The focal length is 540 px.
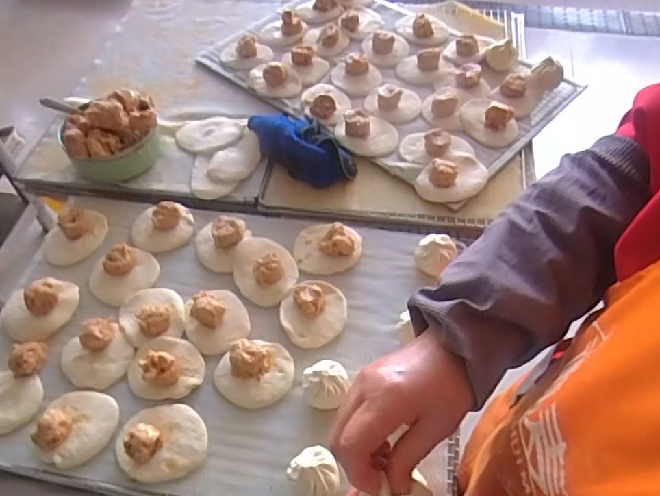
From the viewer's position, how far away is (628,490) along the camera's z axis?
0.777 feet

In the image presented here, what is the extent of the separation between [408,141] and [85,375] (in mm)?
576

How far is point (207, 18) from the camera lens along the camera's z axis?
3.827 ft

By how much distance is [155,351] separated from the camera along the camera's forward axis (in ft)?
2.152

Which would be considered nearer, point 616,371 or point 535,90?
point 616,371

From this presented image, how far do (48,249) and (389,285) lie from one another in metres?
0.484

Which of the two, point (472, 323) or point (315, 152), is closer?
point (472, 323)

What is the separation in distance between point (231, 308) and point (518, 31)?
82.9cm

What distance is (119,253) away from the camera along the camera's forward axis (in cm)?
74.8

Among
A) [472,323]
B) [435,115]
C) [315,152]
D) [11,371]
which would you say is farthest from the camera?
[435,115]

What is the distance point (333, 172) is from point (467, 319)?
48.8 centimetres

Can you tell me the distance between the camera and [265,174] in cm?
85.7

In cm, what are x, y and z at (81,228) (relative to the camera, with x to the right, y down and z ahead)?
(-35.6, -2.8, 78.0)

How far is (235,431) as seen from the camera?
0.621m

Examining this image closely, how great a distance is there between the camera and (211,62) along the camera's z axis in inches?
40.88

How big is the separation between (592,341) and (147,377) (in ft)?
1.606

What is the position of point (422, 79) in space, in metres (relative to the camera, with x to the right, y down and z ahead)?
(0.167, -0.303, 0.977)

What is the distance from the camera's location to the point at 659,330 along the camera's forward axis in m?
0.253

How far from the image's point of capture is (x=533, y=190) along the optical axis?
1.410 ft

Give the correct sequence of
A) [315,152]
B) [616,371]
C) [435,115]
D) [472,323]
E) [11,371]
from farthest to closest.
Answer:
[435,115]
[315,152]
[11,371]
[472,323]
[616,371]

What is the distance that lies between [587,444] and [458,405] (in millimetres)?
106

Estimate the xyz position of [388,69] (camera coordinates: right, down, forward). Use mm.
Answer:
(109, -332, 1013)
